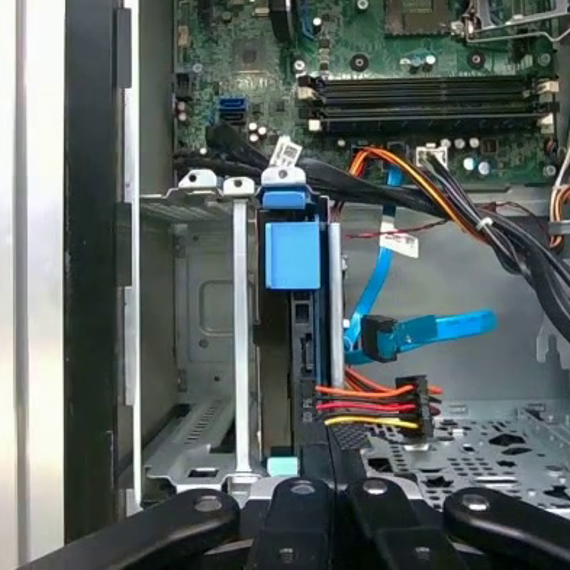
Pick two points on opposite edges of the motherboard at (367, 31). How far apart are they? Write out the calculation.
Real span ≈ 23.0 cm
Edges: (177, 31), (541, 31)
Span in pixels = 541 − 177 = 364 px
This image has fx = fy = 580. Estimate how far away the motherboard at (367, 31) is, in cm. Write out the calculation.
Distance = focal length × real span / span in pixels = 580 × 23.0 / 364 = 36.6 cm
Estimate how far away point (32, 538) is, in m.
0.385
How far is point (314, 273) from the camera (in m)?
0.226
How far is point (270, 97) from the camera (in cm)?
37.2
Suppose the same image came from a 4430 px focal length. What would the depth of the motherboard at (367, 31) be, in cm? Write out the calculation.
Distance = focal length × real span / span in pixels = 4430 × 23.0 / 364 = 279.9 cm
